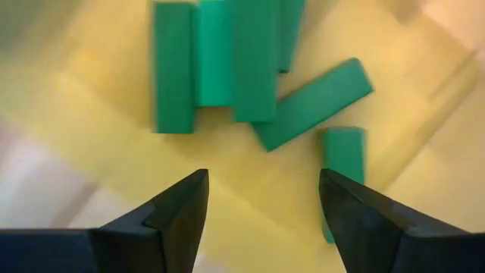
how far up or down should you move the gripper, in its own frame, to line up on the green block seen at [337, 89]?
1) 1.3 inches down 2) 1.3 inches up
2
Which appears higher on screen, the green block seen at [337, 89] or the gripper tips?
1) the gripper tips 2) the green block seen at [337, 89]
2
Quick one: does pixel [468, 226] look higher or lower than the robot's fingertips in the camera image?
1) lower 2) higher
1
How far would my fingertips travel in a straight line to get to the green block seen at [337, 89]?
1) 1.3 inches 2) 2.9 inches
2
